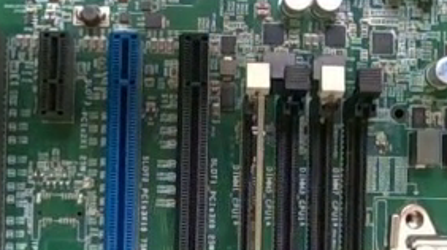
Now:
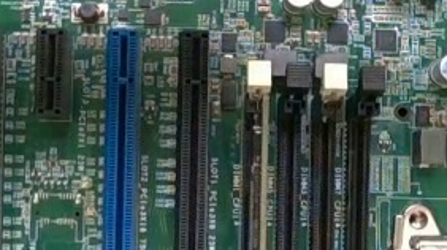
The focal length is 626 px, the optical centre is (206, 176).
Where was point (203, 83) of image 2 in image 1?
[203, 85]
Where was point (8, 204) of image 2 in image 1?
[11, 204]
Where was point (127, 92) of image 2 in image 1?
[128, 94]
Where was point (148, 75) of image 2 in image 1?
[149, 77]
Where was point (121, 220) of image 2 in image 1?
[122, 220]
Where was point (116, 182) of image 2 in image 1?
[117, 183]
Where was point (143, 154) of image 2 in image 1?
[144, 155]
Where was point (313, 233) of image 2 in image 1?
[311, 232]
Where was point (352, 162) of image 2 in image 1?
[350, 162]
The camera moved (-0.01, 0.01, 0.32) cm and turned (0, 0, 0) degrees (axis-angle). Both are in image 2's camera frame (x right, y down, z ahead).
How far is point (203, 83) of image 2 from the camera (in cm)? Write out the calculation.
Same point in image 1: (203, 85)
Lens distortion: small
Without the rotation = (203, 85) rotated by (0, 0, 0) degrees = (203, 85)
Parallax in y = 85 − 83 = 2 px, too small to triangulate
Depth ≈ 18.4 cm
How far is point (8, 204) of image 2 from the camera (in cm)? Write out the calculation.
Same point in image 1: (11, 204)
Lens distortion: small
Without the rotation = (11, 204) rotated by (0, 0, 0) degrees = (11, 204)
Parallax in x = 11 − 8 = 3 px, too small to triangulate
Depth ≈ 18.7 cm
